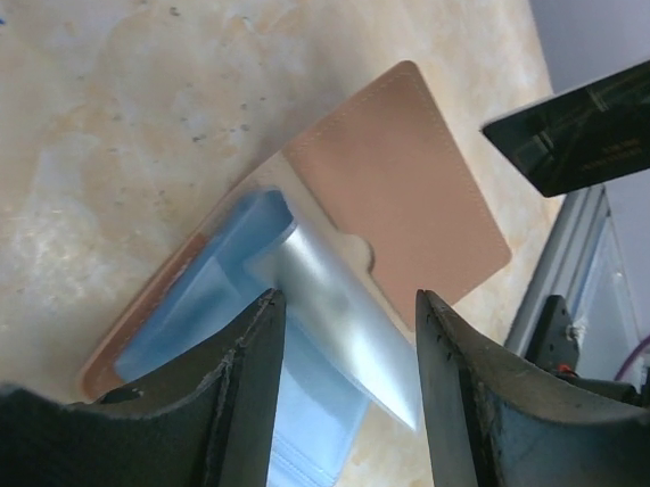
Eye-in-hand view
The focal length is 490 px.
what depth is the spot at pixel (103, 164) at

About 14.2 cm.

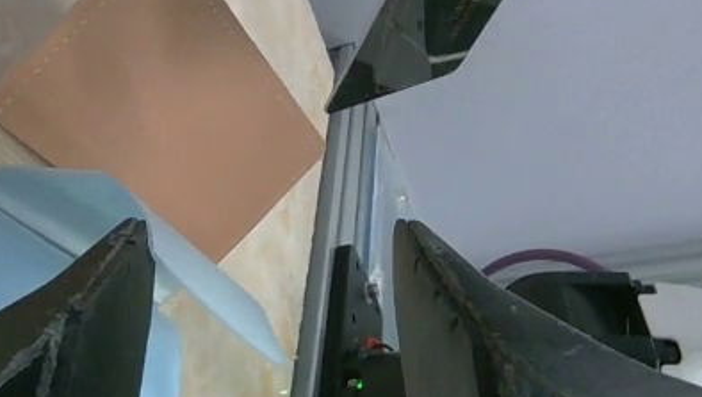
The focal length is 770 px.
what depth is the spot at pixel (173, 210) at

About 21.0 cm.

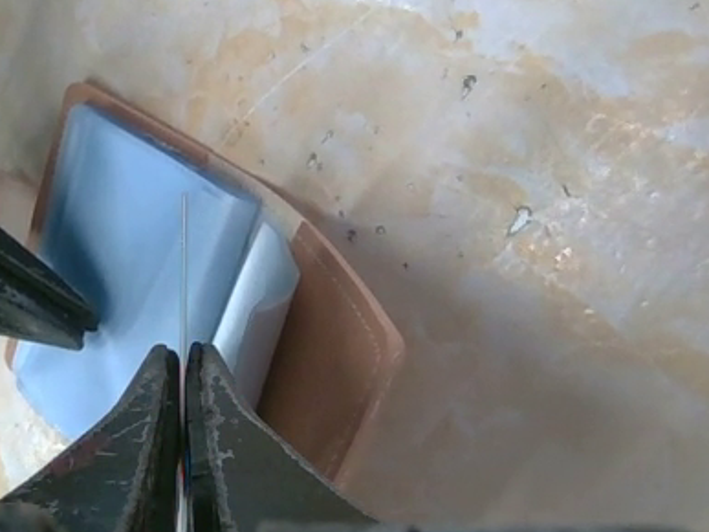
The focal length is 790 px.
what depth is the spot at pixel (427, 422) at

About 18.2 cm.

